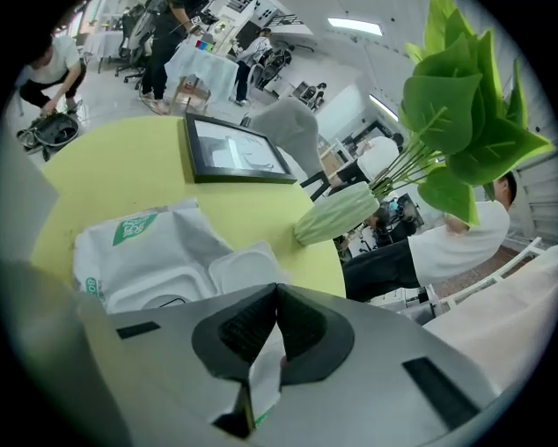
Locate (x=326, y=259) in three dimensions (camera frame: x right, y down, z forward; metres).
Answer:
(0.091, 0.070, 0.248)

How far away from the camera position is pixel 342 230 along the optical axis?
164 mm

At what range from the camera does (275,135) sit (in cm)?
65.0

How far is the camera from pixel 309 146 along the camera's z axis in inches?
27.64

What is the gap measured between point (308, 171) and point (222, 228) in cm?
73.4

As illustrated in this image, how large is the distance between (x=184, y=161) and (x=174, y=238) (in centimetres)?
12.7

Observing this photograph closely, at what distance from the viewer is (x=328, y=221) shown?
165 mm

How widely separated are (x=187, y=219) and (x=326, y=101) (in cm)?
468.7

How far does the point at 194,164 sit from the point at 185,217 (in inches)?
3.86

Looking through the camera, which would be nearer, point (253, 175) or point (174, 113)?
point (253, 175)

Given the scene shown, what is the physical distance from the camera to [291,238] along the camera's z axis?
21.2 cm

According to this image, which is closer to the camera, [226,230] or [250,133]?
[226,230]

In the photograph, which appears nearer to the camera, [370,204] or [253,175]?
[370,204]

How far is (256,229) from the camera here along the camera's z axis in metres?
0.177

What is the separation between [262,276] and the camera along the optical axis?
0.152m

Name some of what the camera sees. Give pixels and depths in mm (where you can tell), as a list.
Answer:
- wet wipes pack (152,252)
- vase (335,214): 157 mm

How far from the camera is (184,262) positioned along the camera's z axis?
0.262ft

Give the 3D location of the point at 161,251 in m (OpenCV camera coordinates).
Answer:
(-0.077, 0.019, 0.070)
